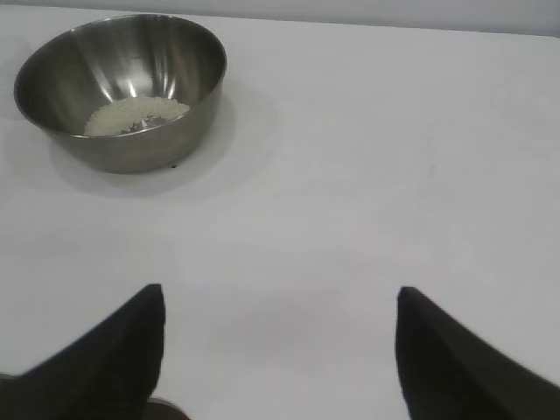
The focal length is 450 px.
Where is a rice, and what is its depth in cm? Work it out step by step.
Location: (125, 115)
Edge pixels: (86, 124), (179, 103)
Size in pixels = sqrt((179 - 86)^2 + (124 - 103)^2) = 95 px
Actual size: about 10.0 cm
Distance from the camera = focal length * actual size / size in pixels = 450 * 10.0 / 95 = 47.4 cm
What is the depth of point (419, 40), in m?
0.607
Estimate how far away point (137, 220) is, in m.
0.409
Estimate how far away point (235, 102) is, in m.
0.521
